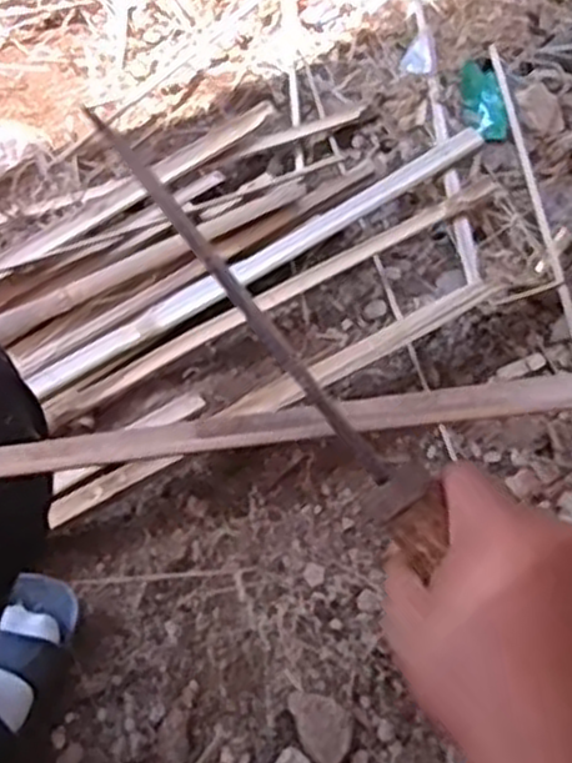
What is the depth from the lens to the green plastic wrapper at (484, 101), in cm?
111.6
